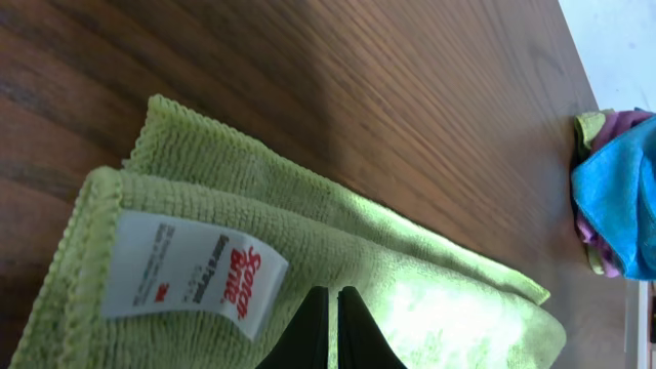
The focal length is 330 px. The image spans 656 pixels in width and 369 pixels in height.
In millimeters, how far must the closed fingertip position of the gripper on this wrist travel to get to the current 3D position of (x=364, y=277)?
34

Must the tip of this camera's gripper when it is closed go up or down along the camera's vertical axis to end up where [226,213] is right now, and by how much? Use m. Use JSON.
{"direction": "up", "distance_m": 0.026}

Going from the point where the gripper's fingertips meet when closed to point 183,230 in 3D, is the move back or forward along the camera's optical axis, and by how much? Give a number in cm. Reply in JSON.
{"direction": "back", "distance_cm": 1.7}

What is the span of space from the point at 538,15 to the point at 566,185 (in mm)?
190

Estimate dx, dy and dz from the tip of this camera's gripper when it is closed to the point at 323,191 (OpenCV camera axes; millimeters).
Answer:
(-2, -32, 29)

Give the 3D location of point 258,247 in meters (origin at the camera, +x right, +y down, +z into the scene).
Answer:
(-0.020, 0.017, 0.091)

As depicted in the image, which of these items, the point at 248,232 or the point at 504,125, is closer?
the point at 248,232

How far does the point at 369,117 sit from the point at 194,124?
8.4 cm

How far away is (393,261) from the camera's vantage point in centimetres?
13.9

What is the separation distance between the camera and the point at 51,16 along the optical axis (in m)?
0.08

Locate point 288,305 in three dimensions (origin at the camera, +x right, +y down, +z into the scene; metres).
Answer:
(-0.013, 0.038, 0.105)

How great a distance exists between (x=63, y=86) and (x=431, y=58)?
16.9cm

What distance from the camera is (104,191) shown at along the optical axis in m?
0.07

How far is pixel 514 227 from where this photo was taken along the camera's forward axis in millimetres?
272

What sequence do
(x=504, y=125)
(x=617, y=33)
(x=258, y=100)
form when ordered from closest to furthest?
1. (x=258, y=100)
2. (x=504, y=125)
3. (x=617, y=33)

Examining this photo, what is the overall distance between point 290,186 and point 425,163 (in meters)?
0.10

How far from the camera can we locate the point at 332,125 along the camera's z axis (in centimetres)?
13.7

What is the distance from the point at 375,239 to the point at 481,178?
0.404ft

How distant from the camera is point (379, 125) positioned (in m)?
0.16

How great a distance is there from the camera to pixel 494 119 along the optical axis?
246mm

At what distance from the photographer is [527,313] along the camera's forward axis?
23.8 centimetres

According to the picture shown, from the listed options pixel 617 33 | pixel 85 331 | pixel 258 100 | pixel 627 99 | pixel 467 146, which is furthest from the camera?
pixel 627 99

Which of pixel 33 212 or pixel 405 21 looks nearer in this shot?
pixel 33 212

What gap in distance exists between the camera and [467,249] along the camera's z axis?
0.22 m

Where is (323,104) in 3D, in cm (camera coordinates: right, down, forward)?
(-0.3, -3.3, 13.3)

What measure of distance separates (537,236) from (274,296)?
0.994 ft

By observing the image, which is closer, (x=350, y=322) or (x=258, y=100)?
(x=350, y=322)
